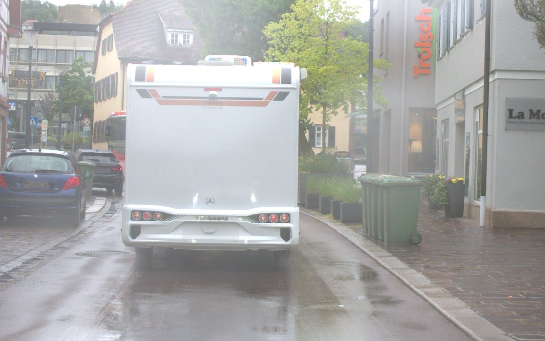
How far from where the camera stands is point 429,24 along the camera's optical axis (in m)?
38.4

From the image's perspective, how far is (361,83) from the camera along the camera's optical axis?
100 ft

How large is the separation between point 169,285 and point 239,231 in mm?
1077

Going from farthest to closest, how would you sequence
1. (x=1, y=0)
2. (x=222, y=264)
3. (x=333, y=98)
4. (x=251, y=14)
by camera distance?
(x=251, y=14)
(x=1, y=0)
(x=333, y=98)
(x=222, y=264)

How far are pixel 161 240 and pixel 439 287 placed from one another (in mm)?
3459

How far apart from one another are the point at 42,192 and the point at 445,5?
1676 cm

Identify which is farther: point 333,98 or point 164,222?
point 333,98

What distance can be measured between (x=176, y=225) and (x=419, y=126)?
115 ft

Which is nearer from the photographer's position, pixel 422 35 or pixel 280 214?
pixel 280 214

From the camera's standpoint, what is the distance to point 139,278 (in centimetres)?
1337

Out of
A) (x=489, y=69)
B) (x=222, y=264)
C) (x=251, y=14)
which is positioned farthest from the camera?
(x=251, y=14)

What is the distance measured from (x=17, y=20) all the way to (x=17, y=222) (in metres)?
20.7

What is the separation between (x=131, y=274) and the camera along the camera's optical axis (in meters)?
13.4

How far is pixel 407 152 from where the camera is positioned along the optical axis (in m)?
38.4

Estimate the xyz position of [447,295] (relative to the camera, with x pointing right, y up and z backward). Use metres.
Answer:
(1.84, -1.30, -11.61)

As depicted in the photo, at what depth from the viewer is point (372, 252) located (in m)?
16.8

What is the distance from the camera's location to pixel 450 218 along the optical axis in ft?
80.3

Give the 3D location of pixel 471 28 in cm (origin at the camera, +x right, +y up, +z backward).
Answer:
(505, 358, -2796)

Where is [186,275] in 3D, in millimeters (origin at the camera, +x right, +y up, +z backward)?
(-1054, -1284, -13523)

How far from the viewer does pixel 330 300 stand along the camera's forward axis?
11494 millimetres

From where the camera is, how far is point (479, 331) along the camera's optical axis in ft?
30.6

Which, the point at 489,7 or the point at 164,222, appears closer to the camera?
the point at 164,222

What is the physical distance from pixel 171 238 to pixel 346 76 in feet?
58.2
